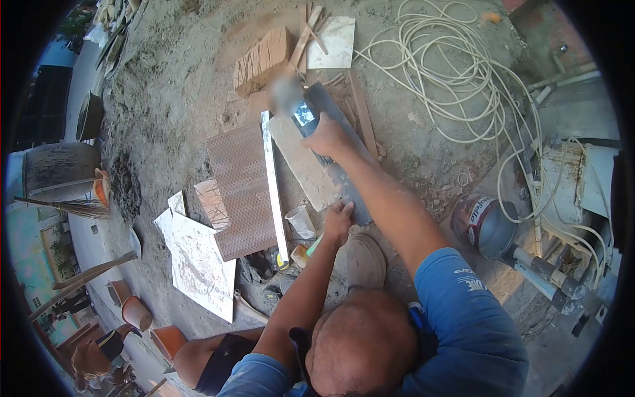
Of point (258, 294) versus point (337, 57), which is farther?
point (258, 294)

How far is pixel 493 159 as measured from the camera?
47.5 centimetres

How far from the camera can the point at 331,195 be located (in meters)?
0.534

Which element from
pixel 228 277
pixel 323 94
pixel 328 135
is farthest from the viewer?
pixel 228 277

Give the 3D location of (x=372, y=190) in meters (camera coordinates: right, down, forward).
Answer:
(0.096, -0.021, 0.346)

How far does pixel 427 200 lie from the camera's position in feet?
1.812

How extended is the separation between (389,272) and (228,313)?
660mm

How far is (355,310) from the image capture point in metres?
0.200

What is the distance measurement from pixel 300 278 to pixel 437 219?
44.4cm

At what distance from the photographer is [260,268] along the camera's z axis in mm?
633

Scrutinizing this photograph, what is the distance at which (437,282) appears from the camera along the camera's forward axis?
0.686 feet

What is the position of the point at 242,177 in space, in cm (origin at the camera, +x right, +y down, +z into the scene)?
(-23.4, -7.9, 60.5)

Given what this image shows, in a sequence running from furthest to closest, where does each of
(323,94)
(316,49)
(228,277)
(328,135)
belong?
(228,277) → (316,49) → (323,94) → (328,135)

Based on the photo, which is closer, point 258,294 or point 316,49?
point 316,49

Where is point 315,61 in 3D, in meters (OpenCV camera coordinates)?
(-0.006, -0.470, 0.559)

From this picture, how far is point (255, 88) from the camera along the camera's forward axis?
61.1 cm

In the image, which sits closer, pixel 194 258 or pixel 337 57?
pixel 337 57

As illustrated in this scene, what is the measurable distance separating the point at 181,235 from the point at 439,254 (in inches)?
36.32

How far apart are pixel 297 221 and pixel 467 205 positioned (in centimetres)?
48.7

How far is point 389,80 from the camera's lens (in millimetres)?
520

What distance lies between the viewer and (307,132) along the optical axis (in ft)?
1.485

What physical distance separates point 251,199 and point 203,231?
0.961 ft

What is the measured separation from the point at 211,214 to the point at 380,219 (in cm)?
55.3
